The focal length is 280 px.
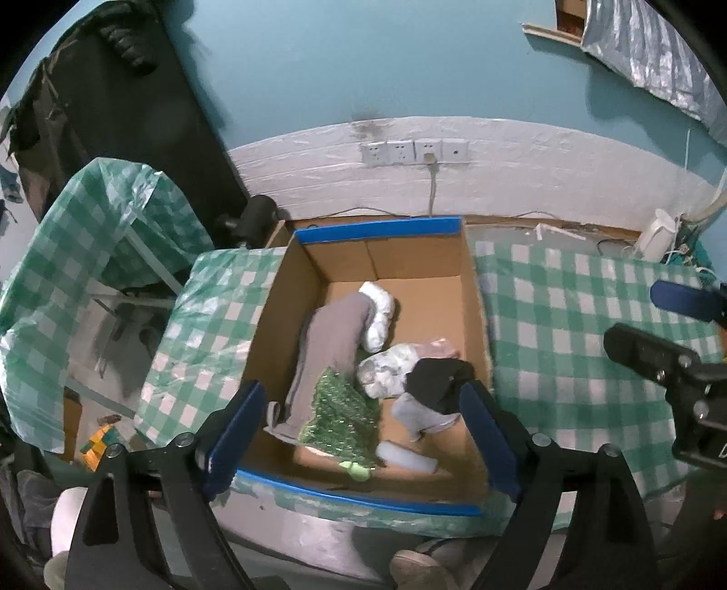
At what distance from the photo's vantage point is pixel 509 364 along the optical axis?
0.970ft

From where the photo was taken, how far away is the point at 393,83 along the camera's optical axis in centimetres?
58.5

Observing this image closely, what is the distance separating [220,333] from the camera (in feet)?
1.444

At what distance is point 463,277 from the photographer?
1.106 ft

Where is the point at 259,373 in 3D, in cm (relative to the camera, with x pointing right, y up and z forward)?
(-11.0, -7.2, 27.9)

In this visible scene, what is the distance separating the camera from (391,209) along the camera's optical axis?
0.980 meters

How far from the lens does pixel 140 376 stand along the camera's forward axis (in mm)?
891

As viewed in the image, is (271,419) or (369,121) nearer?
(271,419)

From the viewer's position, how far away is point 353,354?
0.990ft

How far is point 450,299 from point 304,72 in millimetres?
749

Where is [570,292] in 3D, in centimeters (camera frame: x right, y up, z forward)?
(31.7, 2.1, 33.8)

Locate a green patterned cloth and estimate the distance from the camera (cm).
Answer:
(346,418), 25.2 cm

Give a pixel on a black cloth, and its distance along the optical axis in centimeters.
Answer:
(436, 377), 24.6 centimeters

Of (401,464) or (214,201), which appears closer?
(401,464)

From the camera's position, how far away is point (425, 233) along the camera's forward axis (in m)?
0.331

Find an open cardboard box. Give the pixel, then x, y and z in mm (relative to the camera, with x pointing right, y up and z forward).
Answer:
[291,300], at (-92, 7, 355)

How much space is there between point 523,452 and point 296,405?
0.828 ft

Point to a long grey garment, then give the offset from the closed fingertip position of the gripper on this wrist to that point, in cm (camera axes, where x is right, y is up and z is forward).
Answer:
(330,354), offset (-3.4, -1.8, 16.4)

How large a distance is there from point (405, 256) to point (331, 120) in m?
0.627

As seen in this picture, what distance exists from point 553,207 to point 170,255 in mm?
1199
